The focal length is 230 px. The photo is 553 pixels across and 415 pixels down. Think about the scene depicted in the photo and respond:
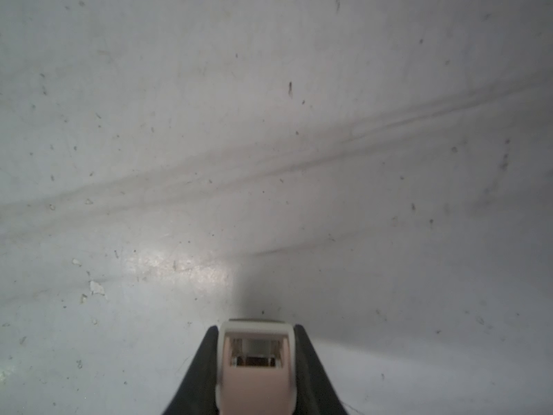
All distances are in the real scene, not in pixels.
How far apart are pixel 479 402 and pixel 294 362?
0.10 meters

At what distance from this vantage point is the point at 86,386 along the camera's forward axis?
12.1 cm

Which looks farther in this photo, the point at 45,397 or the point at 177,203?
the point at 45,397

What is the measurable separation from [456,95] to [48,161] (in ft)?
0.57

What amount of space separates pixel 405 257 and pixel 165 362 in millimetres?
127

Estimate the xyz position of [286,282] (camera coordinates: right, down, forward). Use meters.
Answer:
(0.004, 0.032, 0.107)

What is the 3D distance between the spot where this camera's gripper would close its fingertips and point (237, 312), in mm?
20

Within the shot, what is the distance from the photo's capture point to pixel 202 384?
0.06m

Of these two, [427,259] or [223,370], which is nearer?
[223,370]

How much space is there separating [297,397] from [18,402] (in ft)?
0.59

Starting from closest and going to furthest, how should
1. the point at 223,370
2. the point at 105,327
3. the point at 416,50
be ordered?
1. the point at 223,370
2. the point at 416,50
3. the point at 105,327

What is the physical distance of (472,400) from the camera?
0.11m

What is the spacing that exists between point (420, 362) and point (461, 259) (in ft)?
0.16

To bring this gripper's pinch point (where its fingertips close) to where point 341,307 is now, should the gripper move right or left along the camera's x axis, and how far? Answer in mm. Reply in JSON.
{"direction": "right", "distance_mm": 37}

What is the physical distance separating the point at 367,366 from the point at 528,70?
126 millimetres

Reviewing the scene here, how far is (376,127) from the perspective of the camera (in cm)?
9.4

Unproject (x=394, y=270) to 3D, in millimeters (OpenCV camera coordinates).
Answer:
(50, 25, 105)

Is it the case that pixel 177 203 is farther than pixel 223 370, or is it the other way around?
pixel 177 203

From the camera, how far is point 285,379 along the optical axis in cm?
6.9

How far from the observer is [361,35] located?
89 millimetres

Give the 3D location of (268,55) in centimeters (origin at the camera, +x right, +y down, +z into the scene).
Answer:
(-0.4, -5.5, 9.0)

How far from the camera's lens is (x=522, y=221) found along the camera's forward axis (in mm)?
100

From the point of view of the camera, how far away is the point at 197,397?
0.195ft

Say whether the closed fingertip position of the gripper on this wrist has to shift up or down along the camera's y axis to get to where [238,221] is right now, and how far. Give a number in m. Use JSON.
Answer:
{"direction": "up", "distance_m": 0.045}

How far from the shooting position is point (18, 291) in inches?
4.37

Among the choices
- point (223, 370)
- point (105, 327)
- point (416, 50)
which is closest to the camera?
point (223, 370)

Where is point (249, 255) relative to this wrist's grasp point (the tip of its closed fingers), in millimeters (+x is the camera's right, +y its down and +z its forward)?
(-5, -30, 10)
